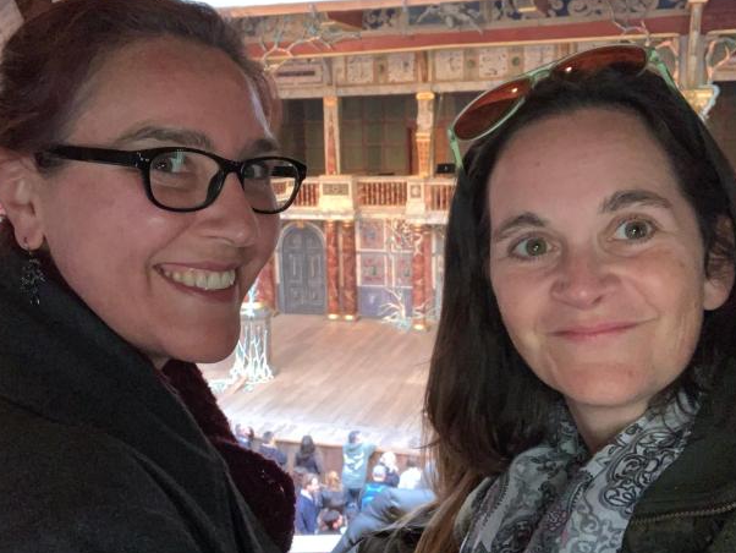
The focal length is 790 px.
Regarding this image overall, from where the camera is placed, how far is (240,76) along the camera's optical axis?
1.03 metres

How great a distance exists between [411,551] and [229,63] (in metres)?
0.88

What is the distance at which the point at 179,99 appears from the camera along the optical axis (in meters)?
0.95

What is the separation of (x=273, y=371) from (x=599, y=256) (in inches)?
355

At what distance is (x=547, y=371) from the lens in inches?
39.9

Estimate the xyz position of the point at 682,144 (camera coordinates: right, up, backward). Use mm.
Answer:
(407, 170, -1026)

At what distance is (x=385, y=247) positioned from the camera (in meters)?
10.9

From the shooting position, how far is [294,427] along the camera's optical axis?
324 inches

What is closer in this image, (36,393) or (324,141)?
(36,393)

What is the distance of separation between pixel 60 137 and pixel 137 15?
0.18 m

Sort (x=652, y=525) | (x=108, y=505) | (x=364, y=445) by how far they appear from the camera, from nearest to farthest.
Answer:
(x=108, y=505), (x=652, y=525), (x=364, y=445)

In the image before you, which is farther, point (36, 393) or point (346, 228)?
point (346, 228)

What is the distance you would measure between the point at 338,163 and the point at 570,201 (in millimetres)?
10134

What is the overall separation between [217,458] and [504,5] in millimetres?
8204

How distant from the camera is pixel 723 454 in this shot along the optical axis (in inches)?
35.9

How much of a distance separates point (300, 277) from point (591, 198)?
415 inches

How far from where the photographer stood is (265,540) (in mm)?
1136

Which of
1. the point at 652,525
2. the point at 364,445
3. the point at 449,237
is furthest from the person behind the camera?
the point at 364,445

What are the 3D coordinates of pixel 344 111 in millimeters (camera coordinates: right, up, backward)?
(-356, 2450, -11689)

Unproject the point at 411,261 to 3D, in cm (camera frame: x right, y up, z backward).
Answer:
(59, 21, -1072)

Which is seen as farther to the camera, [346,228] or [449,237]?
[346,228]

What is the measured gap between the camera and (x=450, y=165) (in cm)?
949

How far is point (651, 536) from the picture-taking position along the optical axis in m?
0.89
